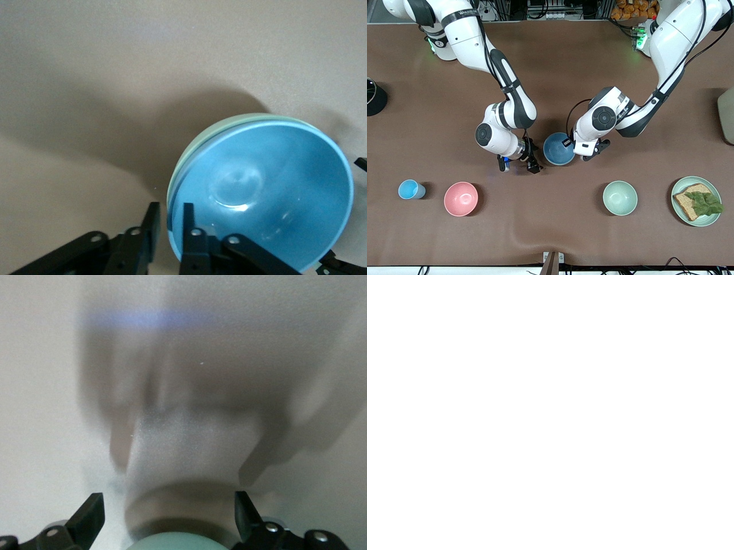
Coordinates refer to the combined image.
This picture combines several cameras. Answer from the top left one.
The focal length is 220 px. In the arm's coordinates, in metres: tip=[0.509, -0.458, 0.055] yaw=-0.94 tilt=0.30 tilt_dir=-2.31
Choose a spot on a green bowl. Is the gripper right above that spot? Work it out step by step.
Green bowl: pixel (196, 142)
Spot straight below the gripper: (171, 223)
Offset right in the image ~ 0.019 m
Offset up in the image ~ 0.065 m
Image right, in the arm's axes = (cos(yaw), sin(yaw)) = (cos(-0.94), sin(-0.94)) = (0.590, -0.808)
Image up, in the arm's axes = (-sin(yaw), cos(yaw)) = (0.808, 0.590)
Move = offset right * image right + offset up * image up = 0.019 * (0.590, -0.808) + 0.065 * (0.808, 0.590) = (0.064, 0.023) m
Goal = tip + move = (0.509, -0.458) + (0.064, 0.023) = (0.573, -0.435) m
Length of the move = sqrt(0.064**2 + 0.023**2) = 0.068 m
Lined up (within 0.02 m)? 0.068 >= 0.02, so no
